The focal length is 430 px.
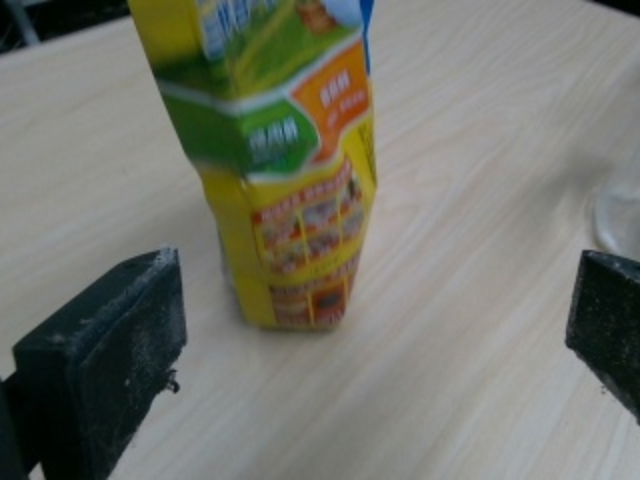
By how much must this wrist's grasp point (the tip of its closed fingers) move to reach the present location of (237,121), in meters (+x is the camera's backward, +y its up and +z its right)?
(-0.017, 0.042, -0.040)

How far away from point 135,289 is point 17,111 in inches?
13.63

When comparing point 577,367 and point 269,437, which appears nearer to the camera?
point 269,437

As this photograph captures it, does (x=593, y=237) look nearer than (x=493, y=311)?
No

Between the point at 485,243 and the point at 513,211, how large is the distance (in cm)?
3.9

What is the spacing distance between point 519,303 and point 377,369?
93 mm

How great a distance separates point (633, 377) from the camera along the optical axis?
0.07 metres

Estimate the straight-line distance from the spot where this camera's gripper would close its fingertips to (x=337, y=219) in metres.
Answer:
0.06

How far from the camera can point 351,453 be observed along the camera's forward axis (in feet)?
0.61

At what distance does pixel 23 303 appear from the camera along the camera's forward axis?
23.0 cm

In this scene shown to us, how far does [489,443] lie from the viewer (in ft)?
0.63

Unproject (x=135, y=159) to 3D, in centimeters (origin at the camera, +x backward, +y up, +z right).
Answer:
(-30.5, 5.6, -12.8)

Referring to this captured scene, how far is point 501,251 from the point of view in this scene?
26.3cm

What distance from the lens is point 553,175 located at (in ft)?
1.02

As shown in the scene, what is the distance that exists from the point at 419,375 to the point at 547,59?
37.5 centimetres

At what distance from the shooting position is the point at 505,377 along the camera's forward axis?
21.2cm

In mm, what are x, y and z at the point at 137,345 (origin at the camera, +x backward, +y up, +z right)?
(-72, -17, -30)

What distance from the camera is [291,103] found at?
13.8cm

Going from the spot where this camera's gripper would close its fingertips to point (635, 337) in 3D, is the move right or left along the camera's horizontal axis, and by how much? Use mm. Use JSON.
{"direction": "right", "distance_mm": 36}

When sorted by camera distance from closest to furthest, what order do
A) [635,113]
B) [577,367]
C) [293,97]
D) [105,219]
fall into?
1. [293,97]
2. [577,367]
3. [105,219]
4. [635,113]

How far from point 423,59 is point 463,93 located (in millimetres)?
65

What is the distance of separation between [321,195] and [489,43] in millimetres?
383

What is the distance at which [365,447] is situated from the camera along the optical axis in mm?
189

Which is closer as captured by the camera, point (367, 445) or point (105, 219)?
point (367, 445)

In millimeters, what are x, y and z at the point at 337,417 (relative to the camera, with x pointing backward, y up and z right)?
(-197, -81, 8)

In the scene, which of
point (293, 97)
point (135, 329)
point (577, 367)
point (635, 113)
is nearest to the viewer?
point (135, 329)

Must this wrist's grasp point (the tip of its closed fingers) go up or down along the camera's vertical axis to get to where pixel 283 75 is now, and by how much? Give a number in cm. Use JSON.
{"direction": "up", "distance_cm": 5.7}
